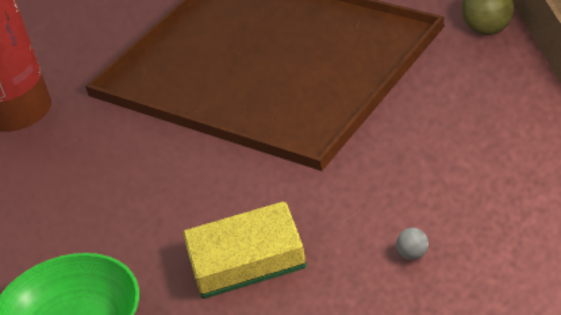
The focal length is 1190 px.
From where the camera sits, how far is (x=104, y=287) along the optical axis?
1.073 m

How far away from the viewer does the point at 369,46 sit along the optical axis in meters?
1.295

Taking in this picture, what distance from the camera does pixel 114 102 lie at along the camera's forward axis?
4.223ft

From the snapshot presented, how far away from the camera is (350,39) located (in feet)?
4.295

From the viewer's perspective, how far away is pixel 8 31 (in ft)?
3.991

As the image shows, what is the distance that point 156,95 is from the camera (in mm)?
1286

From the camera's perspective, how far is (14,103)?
1260mm

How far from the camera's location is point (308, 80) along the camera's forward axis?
49.83 inches
